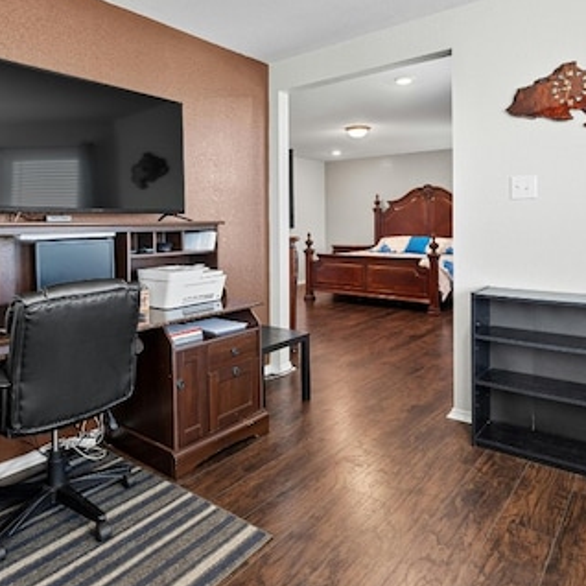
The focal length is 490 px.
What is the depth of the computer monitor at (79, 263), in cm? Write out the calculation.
Endpoints: (34, 265), (115, 260)
Actual size: about 38.0 cm
Size in pixels = sqrt((115 - 34)^2 + (265 - 260)^2) = 81 px
Distance = focal length * actual size / size in pixels = 490 * 38.0 / 81 = 229.9 cm
